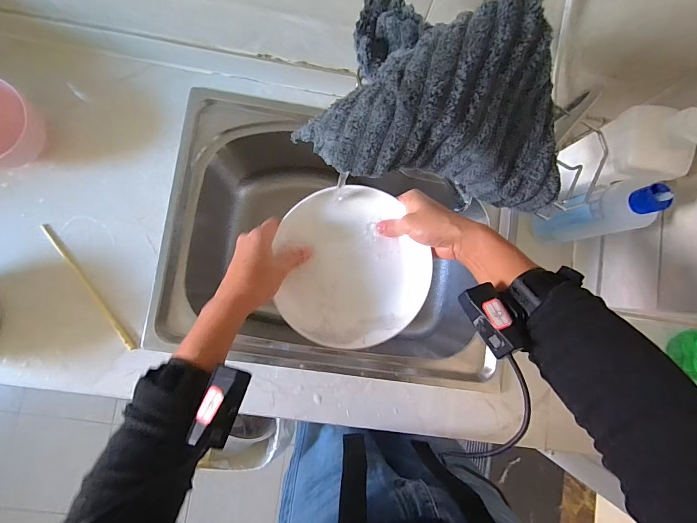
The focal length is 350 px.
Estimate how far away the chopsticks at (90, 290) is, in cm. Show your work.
Edge pixels: (44, 224), (135, 350)
Real span ~ 24.1 cm
Span in pixels = sqrt((135 - 44)**2 + (350 - 224)**2) = 155 px
Distance = focal length * real span / span in pixels = 350 * 24.1 / 155 = 54.4 cm
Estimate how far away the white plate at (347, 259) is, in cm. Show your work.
Edge pixels: (353, 185), (353, 350)
Real span ~ 20.9 cm
Span in pixels = 350 - 185 = 165 px
Distance = focal length * real span / span in pixels = 350 * 20.9 / 165 = 44.3 cm
